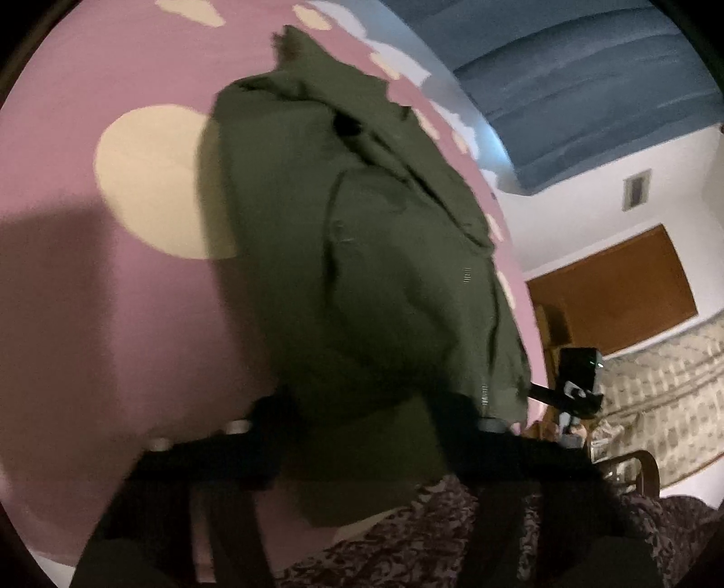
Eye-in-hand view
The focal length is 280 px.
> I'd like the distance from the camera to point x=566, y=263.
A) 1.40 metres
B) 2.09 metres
B
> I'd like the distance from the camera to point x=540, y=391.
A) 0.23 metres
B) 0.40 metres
B
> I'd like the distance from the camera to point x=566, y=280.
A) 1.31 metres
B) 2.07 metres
B
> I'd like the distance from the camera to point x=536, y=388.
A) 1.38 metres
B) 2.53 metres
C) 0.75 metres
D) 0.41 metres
D
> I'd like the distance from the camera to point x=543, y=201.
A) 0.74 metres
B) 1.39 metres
B
